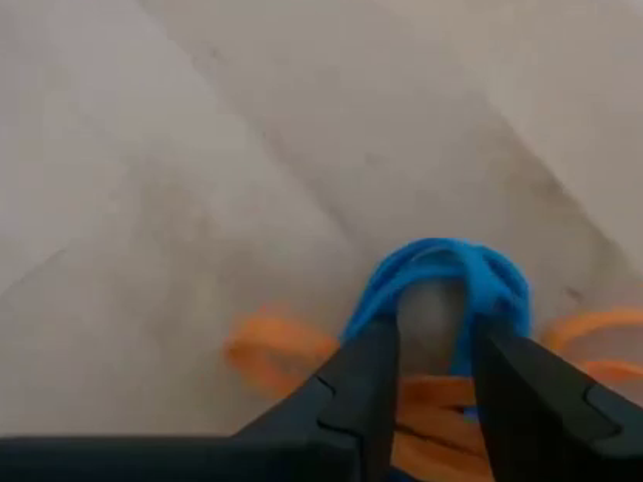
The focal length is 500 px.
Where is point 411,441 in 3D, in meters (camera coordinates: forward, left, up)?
(0.102, -0.019, -0.041)

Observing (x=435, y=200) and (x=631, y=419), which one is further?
(x=435, y=200)

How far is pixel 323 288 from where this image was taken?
109 millimetres

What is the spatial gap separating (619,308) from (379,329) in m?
0.058

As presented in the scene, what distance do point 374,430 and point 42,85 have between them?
10.2cm

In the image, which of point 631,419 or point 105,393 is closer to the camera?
point 631,419

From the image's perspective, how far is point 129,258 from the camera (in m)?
0.112

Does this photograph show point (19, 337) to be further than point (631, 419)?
Yes

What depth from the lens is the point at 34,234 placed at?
0.113 meters

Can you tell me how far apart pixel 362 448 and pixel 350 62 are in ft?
0.286

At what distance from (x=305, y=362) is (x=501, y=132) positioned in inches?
2.67

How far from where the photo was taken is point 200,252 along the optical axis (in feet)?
0.365

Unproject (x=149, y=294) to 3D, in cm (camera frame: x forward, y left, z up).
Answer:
(11.1, 3.5, -1.1)

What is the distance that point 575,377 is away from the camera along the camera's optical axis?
0.232 ft

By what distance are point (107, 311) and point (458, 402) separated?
75 mm

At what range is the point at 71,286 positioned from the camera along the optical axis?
11.1 centimetres

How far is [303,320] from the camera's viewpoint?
10.9 cm

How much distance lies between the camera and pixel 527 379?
0.072 m

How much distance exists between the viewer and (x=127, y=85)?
0.382 ft

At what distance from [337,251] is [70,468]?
7.7cm

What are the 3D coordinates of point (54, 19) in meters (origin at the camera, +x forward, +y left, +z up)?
(0.119, 0.057, 0.048)
